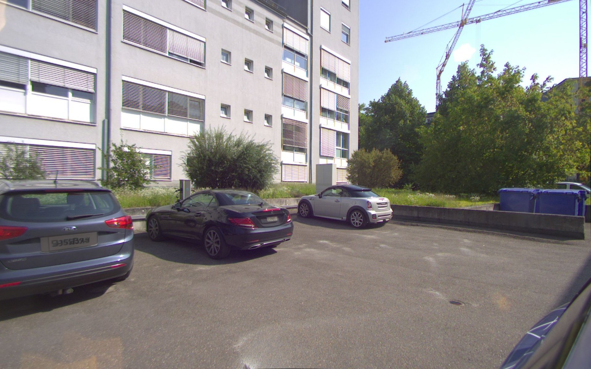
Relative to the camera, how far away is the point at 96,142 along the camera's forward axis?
12859 mm

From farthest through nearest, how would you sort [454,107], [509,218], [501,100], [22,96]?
[501,100], [454,107], [22,96], [509,218]

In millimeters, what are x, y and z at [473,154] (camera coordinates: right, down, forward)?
(10138, -1413, 17058)

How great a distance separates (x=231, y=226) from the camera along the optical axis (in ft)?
18.4

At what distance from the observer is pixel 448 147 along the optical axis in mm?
18202

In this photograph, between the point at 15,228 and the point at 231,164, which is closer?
the point at 15,228

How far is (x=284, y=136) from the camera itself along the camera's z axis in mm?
21351

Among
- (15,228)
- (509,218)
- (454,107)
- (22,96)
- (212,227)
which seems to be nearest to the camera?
(15,228)

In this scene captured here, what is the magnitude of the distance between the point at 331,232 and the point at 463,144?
12306 millimetres

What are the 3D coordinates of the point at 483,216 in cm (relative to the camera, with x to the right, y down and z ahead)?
(600, 107, 955)

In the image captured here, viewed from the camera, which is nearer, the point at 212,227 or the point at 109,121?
the point at 212,227

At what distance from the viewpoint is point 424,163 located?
18.6 m

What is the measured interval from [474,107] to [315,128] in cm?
1068

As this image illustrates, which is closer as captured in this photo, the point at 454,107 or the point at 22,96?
the point at 22,96

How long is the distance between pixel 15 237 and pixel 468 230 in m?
10.3

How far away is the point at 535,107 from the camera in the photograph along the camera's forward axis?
15520 millimetres

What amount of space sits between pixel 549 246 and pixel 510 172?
41.2 feet

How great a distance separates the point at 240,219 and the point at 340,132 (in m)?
22.2

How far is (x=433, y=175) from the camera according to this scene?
19292 millimetres

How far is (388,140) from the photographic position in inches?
1339

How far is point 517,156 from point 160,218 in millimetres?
17972

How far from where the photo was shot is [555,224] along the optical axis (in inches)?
326

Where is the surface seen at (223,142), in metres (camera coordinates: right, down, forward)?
(-2.80, -1.51, 12.56)
